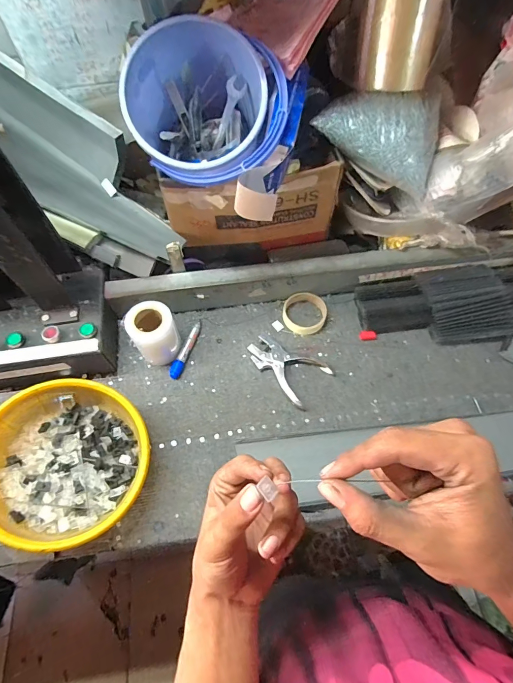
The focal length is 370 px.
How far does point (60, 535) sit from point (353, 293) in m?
0.66

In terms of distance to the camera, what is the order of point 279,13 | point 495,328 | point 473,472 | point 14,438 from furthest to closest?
point 495,328 > point 279,13 > point 14,438 > point 473,472

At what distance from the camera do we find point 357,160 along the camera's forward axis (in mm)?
639

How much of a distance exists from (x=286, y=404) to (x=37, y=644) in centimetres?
133.1

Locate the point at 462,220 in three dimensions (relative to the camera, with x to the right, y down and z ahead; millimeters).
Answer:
(384, -226, 689)

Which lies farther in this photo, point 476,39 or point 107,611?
point 107,611

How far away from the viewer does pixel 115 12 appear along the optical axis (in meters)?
0.59

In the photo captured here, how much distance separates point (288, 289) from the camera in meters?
0.75

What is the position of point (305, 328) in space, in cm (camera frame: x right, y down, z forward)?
(9.6, -2.7, 73.2)

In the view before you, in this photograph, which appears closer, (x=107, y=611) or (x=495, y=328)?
(x=495, y=328)

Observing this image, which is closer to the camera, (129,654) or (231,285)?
(231,285)

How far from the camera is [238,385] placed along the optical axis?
68.6 centimetres

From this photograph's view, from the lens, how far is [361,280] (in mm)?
746

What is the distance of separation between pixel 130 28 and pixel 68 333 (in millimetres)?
519

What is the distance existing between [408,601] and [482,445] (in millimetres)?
251

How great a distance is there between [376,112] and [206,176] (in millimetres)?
304

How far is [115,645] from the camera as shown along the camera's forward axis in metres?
1.23

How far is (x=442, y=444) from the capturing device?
0.22 m

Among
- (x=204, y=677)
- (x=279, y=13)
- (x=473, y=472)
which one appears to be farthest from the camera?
(x=279, y=13)

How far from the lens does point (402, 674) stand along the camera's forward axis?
0.29 meters

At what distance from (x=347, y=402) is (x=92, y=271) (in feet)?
1.78

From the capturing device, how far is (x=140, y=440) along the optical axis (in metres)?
0.58

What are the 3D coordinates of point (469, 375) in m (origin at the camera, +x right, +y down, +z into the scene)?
(0.397, 0.064, 0.691)
